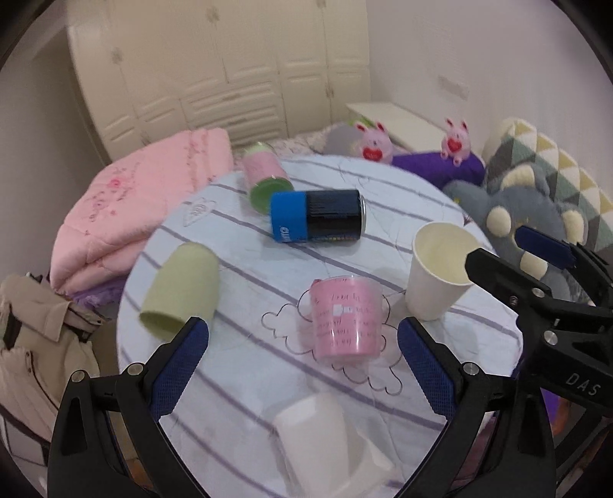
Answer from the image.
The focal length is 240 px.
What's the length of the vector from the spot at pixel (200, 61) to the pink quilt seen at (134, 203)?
129.0 cm

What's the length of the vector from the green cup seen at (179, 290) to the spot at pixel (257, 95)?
183.1 cm

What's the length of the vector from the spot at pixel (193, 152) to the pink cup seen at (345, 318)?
115.5 cm

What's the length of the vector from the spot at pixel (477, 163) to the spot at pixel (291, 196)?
81.8 cm

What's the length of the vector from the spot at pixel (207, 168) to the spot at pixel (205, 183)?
13.4 cm

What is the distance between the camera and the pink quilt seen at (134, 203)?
72.6 cm

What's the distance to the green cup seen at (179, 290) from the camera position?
19.9 cm

